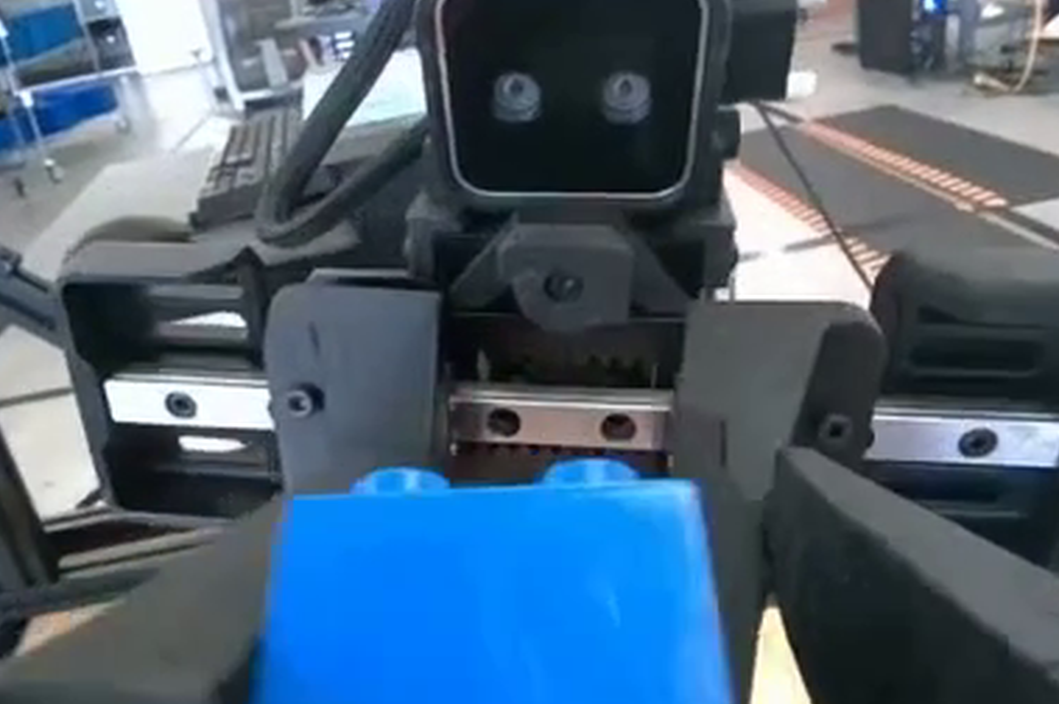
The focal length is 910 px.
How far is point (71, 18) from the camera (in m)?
4.536
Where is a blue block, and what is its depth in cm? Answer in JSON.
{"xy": [493, 694], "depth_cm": 6.1}
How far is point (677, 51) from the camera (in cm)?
13.9
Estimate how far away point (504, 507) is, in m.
0.071
